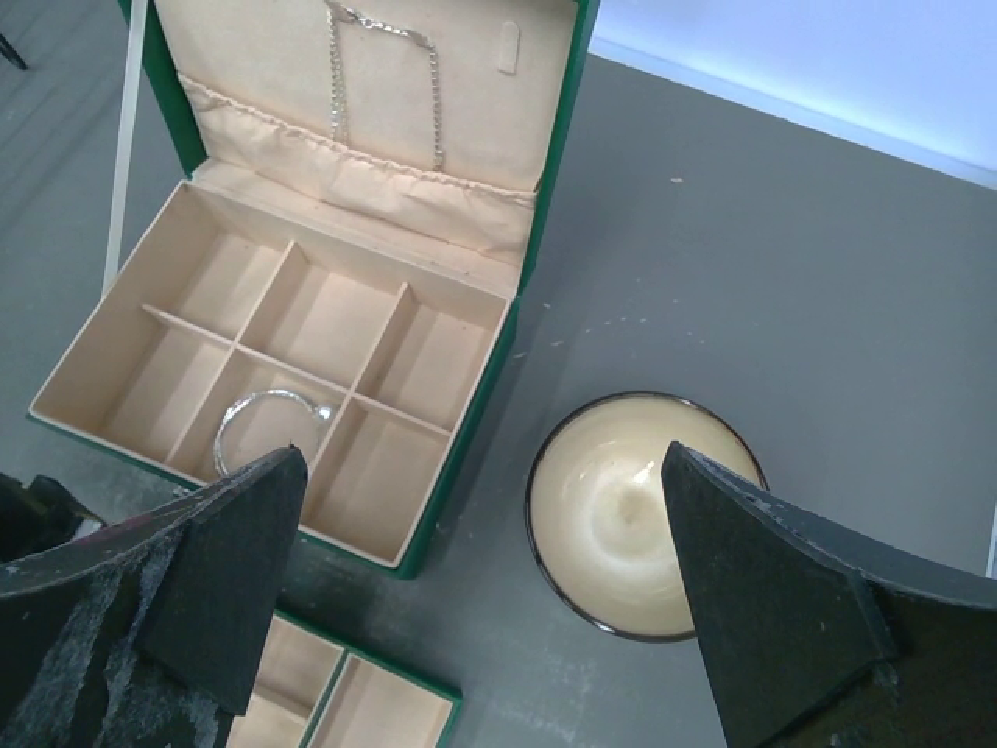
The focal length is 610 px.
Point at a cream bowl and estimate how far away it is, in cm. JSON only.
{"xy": [637, 513], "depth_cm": 37.1}
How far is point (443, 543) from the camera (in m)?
0.374
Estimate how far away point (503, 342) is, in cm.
38.0
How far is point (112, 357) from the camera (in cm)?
37.3
